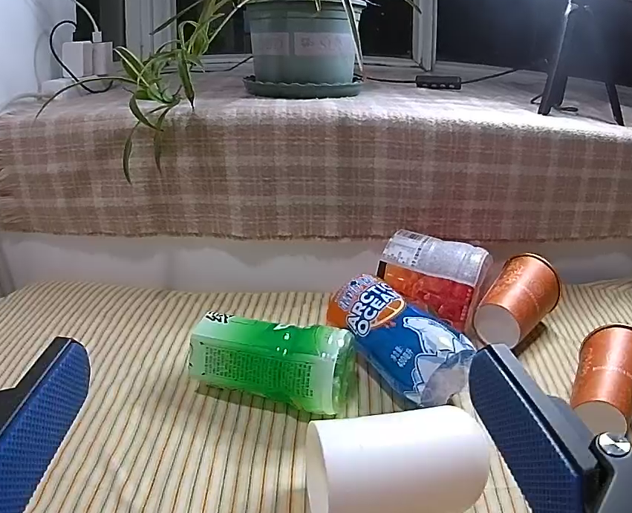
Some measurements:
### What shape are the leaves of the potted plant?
They are long, thin and pointed, like blades of grass.

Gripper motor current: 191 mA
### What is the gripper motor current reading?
191 mA

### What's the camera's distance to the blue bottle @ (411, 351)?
328 millimetres.

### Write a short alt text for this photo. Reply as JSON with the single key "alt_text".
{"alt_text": "Bottles and paper cups lying on a striped cloth in front of a gripper, with a potted plant on the ledge behind"}

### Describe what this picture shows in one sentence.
A gripper's two blue-padded jaws reach over a striped cloth scattered with bottles and cups, with a potted plant on a plaid-covered window ledge behind.

